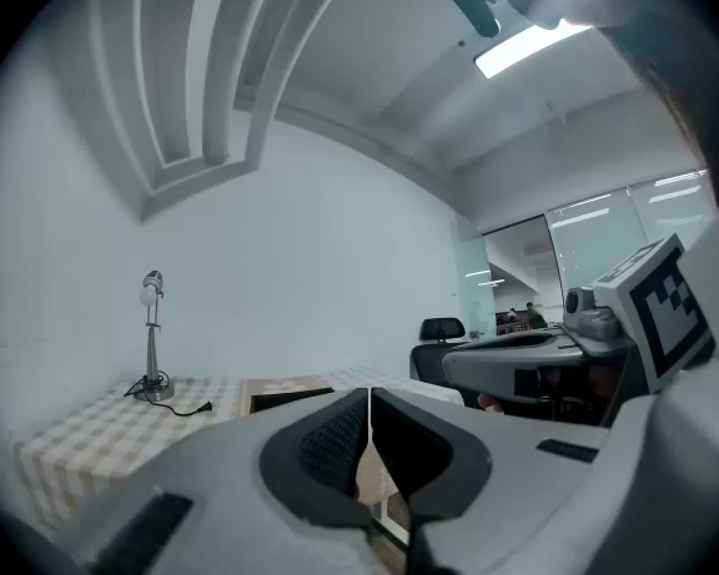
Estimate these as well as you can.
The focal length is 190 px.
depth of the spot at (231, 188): 84.4 centimeters
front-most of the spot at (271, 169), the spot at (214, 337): The spot at (214, 337)
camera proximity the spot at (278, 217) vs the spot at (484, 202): The spot at (278, 217)
